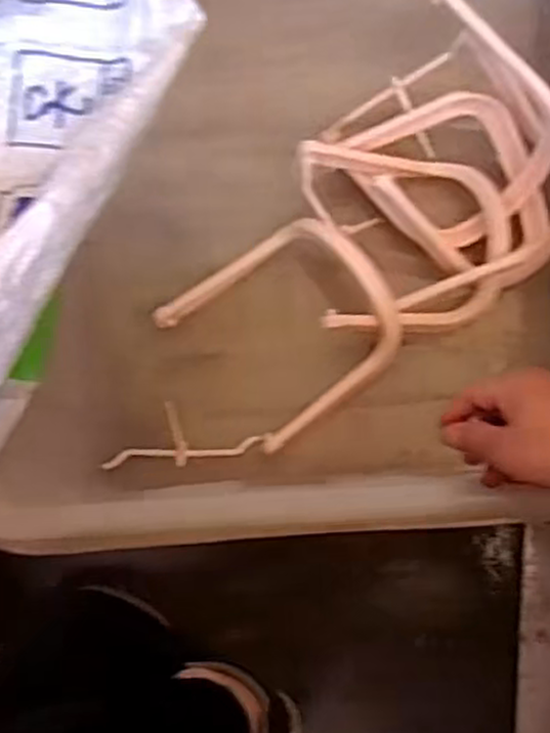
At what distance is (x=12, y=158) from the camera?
571mm

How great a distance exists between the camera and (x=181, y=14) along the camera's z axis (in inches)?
20.04

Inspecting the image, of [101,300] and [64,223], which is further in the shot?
[101,300]

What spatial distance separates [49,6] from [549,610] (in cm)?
63.8

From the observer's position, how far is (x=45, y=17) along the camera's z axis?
56.2 cm

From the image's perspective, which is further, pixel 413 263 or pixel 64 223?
pixel 413 263

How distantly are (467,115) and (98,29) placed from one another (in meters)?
0.367

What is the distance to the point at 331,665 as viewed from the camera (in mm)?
710

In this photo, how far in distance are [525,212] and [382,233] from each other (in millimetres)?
139

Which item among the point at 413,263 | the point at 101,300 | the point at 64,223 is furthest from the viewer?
the point at 413,263

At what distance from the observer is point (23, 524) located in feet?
1.772

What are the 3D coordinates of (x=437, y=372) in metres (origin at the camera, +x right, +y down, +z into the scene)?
(0.162, 0.010, 0.767)

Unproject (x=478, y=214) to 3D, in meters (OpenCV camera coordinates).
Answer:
(0.197, -0.140, 0.765)

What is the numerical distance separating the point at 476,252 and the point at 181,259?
0.289m

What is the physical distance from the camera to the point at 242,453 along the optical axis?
0.744 meters

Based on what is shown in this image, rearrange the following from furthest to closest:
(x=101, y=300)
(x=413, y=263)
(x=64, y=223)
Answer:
(x=413, y=263) > (x=101, y=300) > (x=64, y=223)

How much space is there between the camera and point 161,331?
769mm

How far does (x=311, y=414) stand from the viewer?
73.8 centimetres

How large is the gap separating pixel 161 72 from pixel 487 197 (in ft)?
1.209

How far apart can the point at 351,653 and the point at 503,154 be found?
1.649 ft

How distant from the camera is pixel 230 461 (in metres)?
0.744

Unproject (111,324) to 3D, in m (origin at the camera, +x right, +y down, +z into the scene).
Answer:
(-0.155, -0.035, 0.741)

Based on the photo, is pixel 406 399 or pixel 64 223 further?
pixel 406 399
